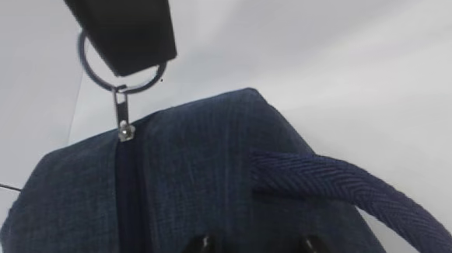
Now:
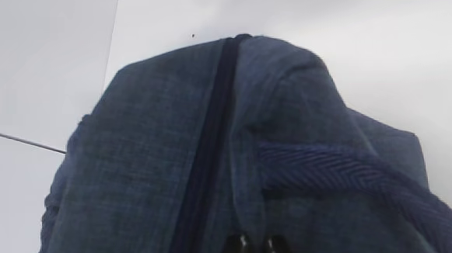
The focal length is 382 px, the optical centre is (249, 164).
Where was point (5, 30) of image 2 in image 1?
out of view
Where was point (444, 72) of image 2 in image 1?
[382, 130]
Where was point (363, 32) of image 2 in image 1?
[312, 87]
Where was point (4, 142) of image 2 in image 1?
out of view
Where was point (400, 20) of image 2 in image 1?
[344, 79]
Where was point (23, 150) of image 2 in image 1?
out of view
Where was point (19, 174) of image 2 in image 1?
out of view
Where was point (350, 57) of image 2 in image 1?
[300, 110]
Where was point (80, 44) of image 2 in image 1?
[44, 81]
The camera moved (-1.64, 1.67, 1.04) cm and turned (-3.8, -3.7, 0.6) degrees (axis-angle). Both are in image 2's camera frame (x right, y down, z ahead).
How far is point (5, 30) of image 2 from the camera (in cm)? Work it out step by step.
Match in image 1: out of view, so can't triangulate
Depth by eye ≈ 45.9 cm
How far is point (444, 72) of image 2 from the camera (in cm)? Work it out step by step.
Match in image 1: (382, 130)
Lens distortion: small
Without the rotation = (382, 130) rotated by (3.8, 3.7, -0.6) degrees = (411, 101)
Disparity in x = 411 - 444 = -33 px
Pixels from centre = 411 - 249 = 162 px
Depth = (focal length · move right - pixels from centre · move ahead) / disparity = (382 · (-1.64) - 162 · 1.04) / (-33) = (-626.48 - 168.48) / (-33) = -794.96 / (-33) = 24.1 cm
